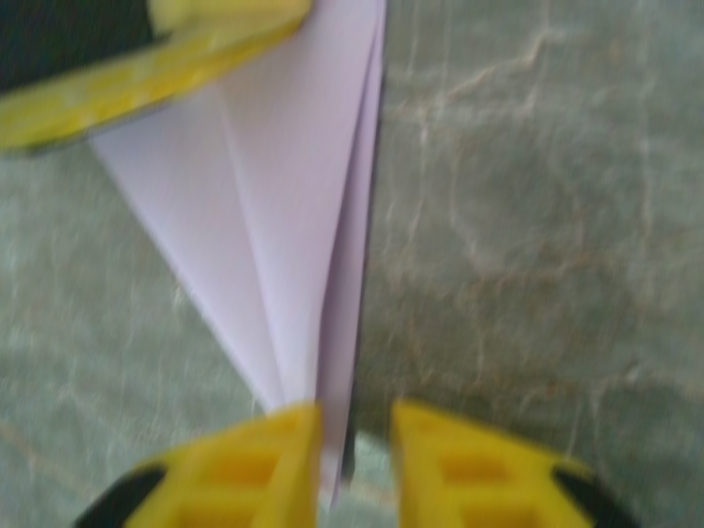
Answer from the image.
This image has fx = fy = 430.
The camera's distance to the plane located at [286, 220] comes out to 10 cm.
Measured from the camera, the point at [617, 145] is 7 cm away.
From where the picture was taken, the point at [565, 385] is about 8 cm away.
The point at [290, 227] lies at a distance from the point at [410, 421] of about 5 cm.
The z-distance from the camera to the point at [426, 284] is 9 cm.
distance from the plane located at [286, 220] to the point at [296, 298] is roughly 2 cm
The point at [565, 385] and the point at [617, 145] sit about 4 cm from each other.
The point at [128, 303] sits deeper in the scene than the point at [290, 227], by 3 cm.
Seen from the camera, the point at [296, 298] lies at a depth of 10 cm.
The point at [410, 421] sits 8 cm from the camera.
